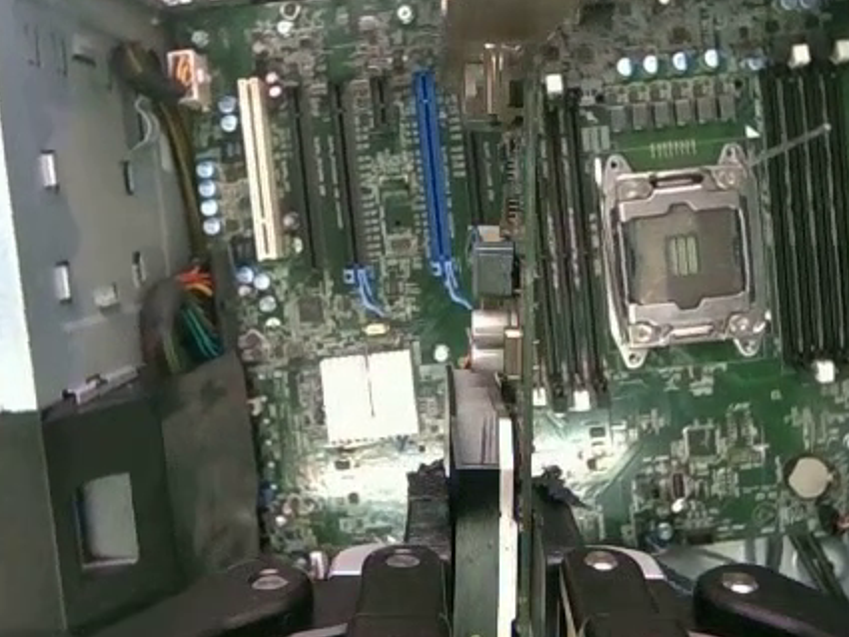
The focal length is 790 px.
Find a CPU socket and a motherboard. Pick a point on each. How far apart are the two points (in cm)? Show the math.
CPU socket: at (680, 226), depth ≈ 37.6 cm
Motherboard: at (680, 180), depth ≈ 37.5 cm
Gap in the image plane ≈ 2.2 cm
Depth gap = 37.6 - 37.5 = 0.1 cm
Distance = sqrt(gap in the image plane^2 + depth gap^2) = sqrt(2.2^2 + 0.1^2) = 2.2 cm
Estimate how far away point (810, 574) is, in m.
0.395
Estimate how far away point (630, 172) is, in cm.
37.6
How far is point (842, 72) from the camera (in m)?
0.367
